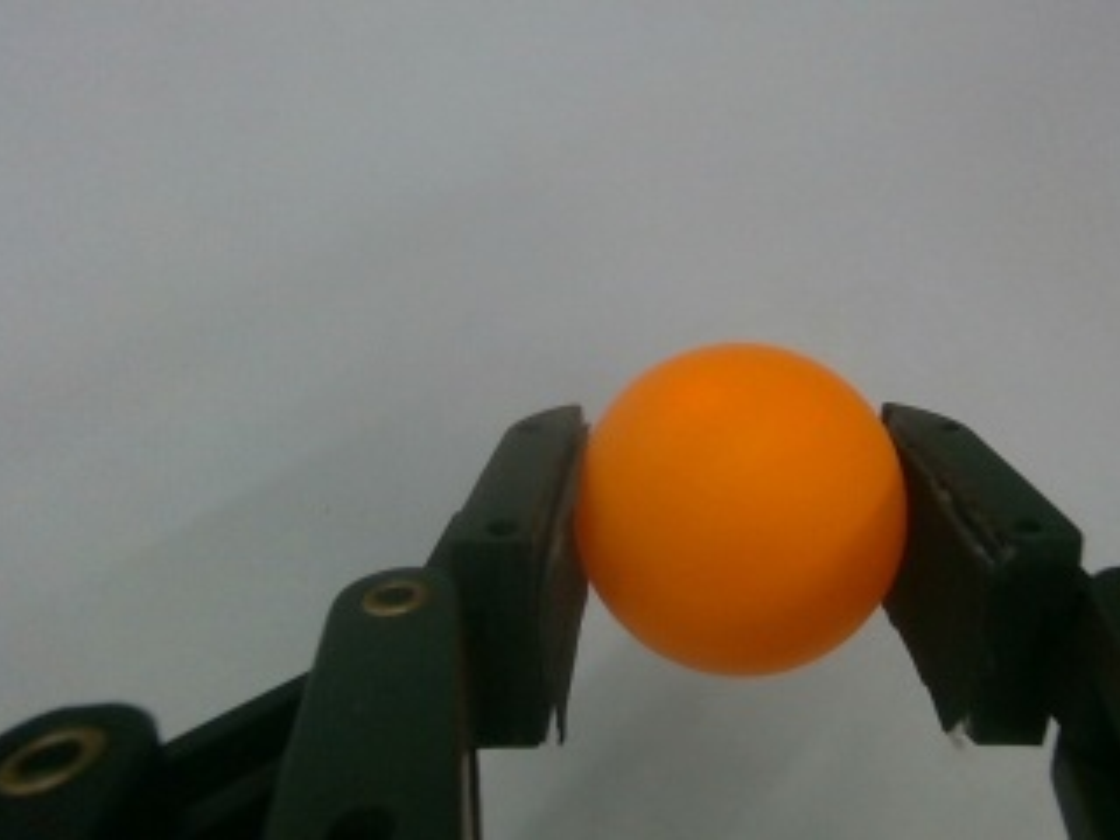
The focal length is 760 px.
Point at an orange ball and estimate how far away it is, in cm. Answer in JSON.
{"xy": [743, 484], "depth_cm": 7.1}
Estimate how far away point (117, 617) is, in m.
0.14
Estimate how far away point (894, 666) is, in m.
0.17
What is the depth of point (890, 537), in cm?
8.0
